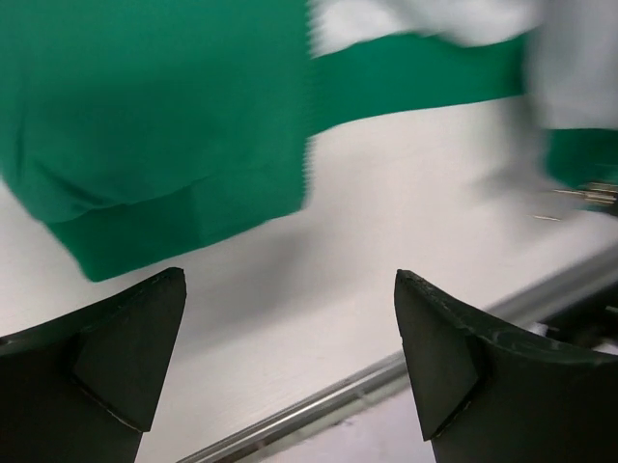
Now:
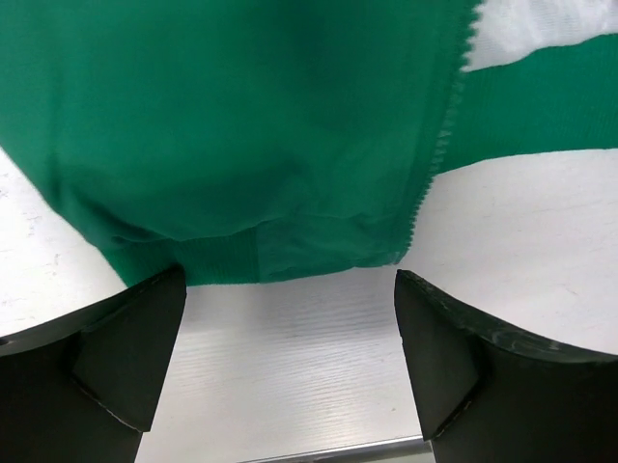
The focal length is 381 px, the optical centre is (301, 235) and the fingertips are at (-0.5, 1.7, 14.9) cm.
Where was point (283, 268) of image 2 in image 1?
[218, 228]
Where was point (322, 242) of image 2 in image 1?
[244, 196]
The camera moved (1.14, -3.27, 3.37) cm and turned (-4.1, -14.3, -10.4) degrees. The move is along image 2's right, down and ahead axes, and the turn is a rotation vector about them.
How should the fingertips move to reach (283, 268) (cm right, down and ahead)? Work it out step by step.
In image 1: (218, 228)
Lens distortion: small
With the camera's turn undone = (218, 228) rotated by (4.1, 14.3, 10.4) degrees = (319, 195)
Parallax in y = 195 − 268 = -73 px
Pixels from centre = 195 − 235 = -40 px
Depth = (focal length × move down − pixels from centre × move ahead) / parallax = (381 × (-3.27) − (-40) × 3.37) / (-73) = (-1245.87 − (-134.8)) / (-73) = -1111.07 / (-73) = 15.2 cm
Right of the camera = (x − centre x) × depth / focal length = (283 − 301) × 15.2 / 381 = -0.7 cm
Down from the camera = (y − centre y) × depth / focal length = (268 − 235) × 15.2 / 381 = 1.3 cm
Offset = (right, down, depth) − fingertips = (-0.7, 1.3, 15.2) − (-0.5, 1.7, 14.9) = (-0.2, -0.4, 0.3) cm
Between the fingers? yes
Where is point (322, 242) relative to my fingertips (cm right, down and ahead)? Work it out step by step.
In image 1: (244, 196)
Lens distortion: small
With the camera's turn undone = (244, 196) rotated by (4.1, 14.3, 10.4) degrees = (350, 167)
Parallax in y = 167 − 242 = -75 px
Pixels from centre = 167 − 235 = -68 px
Depth = (focal length × move down − pixels from centre × move ahead) / parallax = (381 × (-3.27) − (-68) × 3.37) / (-75) = (-1245.87 − (-229.16)) / (-75) = -1016.71 / (-75) = 13.6 cm
Right of the camera = (x − centre x) × depth / focal length = (322 − 301) × 13.6 / 381 = 0.7 cm
Down from the camera = (y − centre y) × depth / focal length = (242 − 235) × 13.6 / 381 = 0.2 cm
Offset = (right, down, depth) − fingertips = (0.7, 0.2, 13.6) − (-0.5, 1.7, 14.9) = (1.2, -1.5, -1.3) cm
Between the fingers? no
